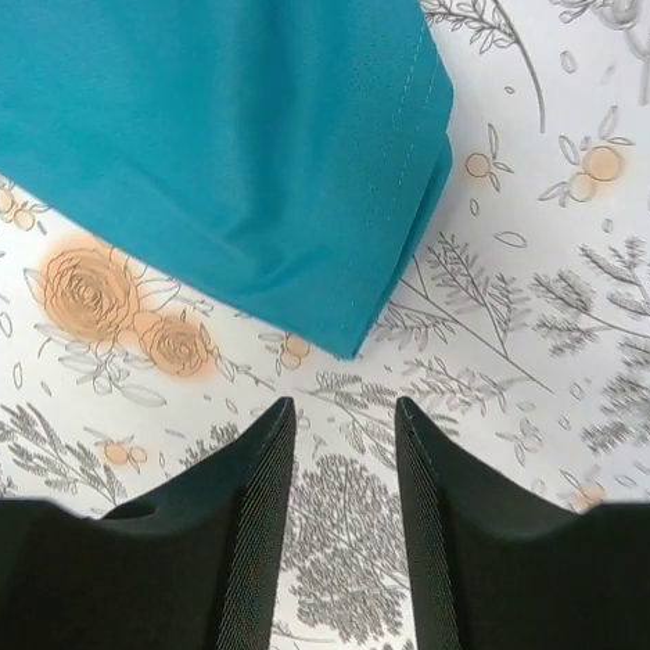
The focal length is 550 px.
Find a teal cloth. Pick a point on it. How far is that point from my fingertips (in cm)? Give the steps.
Where the fingertips would meet: pixel (343, 407), depth ≈ 14.9 cm
Teal cloth: pixel (254, 144), depth ≈ 19.3 cm
Ahead = object depth - fingertip depth = 19.3 - 14.9 = 4.4 cm
Right of the fingertips ≈ -3.2 cm
Down from the fingertips ≈ -8.8 cm
Total distance = √(ahead² + right² + down²) = √(4.4² + (-3.2)² + (-8.8)²) = 10.3 cm
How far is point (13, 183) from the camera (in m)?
0.210
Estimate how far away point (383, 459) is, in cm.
24.1
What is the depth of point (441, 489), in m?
0.083
